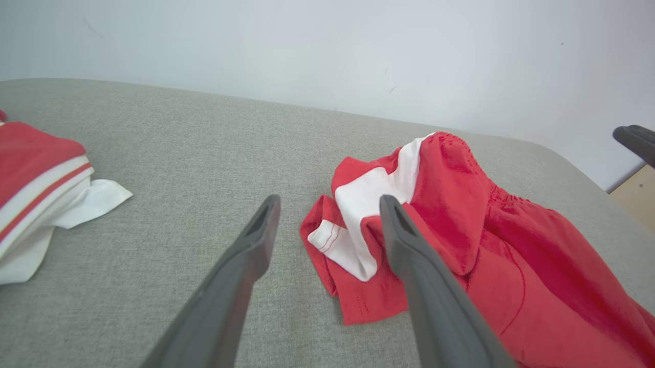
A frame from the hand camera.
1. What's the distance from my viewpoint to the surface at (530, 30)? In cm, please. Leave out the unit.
52.2
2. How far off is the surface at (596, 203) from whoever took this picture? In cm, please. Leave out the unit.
40.1
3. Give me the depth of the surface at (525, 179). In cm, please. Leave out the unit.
37.8
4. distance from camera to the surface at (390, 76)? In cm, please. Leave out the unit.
54.1
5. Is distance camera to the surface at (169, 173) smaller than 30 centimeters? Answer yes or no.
yes
